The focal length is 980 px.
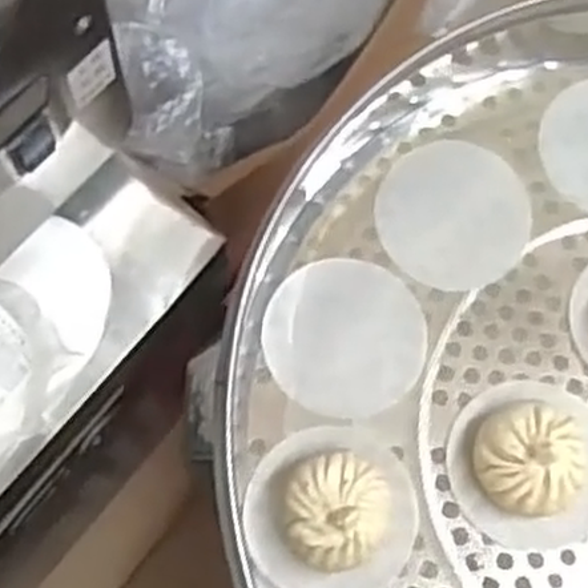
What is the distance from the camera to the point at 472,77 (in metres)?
0.634

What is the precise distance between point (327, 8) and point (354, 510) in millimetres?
527

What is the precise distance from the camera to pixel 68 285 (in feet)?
1.925

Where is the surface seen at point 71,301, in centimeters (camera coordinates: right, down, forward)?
(-13.3, 0.4, 58.7)

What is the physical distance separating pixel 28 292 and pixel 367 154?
22.5 centimetres

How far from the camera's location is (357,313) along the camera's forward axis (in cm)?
59.3

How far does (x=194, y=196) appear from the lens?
84.5 cm

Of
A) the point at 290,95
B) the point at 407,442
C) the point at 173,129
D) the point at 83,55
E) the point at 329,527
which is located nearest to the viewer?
the point at 83,55

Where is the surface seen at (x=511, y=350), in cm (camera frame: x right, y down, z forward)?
(13.1, 3.4, 59.2)

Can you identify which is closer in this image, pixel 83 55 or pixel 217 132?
pixel 83 55

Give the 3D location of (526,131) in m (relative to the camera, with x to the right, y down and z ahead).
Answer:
(0.150, -0.105, 0.627)

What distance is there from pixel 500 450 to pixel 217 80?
0.466 m

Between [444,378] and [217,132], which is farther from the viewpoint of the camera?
[217,132]

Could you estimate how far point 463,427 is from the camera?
1.887ft

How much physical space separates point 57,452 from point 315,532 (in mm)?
294

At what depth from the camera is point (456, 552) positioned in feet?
1.831

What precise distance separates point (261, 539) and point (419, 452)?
0.103m

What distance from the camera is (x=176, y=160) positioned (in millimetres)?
841

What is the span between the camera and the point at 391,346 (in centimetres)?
58.7

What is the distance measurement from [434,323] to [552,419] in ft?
0.301

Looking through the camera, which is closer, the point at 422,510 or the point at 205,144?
the point at 422,510

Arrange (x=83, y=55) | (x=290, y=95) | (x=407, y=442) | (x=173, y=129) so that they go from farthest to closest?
(x=290, y=95), (x=173, y=129), (x=407, y=442), (x=83, y=55)

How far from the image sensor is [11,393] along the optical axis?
22.01 inches
